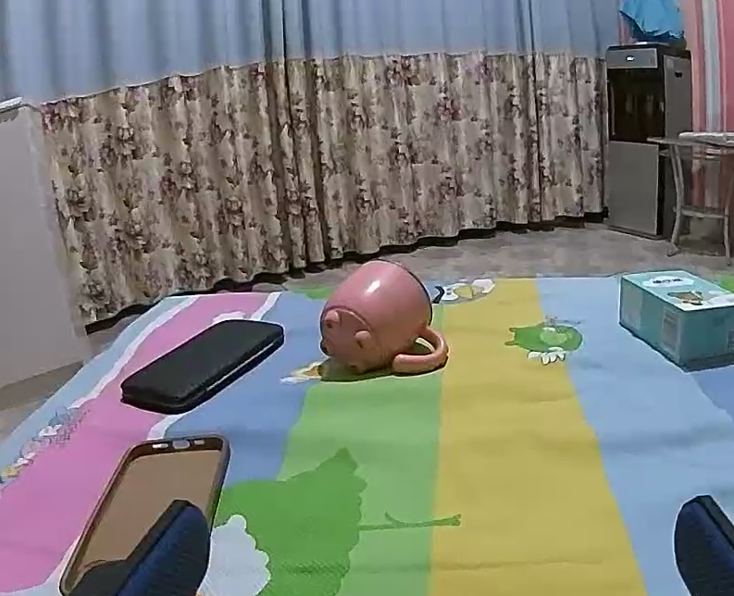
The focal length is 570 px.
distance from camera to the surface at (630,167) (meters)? 2.686 m
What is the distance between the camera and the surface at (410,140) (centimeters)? 258.8 cm
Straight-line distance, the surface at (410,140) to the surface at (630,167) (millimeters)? 1155 mm
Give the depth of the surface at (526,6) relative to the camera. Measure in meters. 2.571 m
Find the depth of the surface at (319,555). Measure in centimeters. 24.8 cm
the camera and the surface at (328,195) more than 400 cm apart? nope
